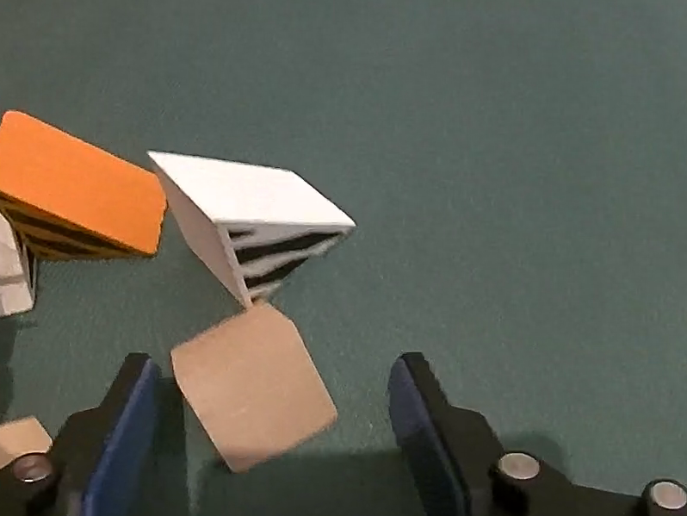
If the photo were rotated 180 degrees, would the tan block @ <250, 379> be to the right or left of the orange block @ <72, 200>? Left
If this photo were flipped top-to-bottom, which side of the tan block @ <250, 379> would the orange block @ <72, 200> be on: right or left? Left
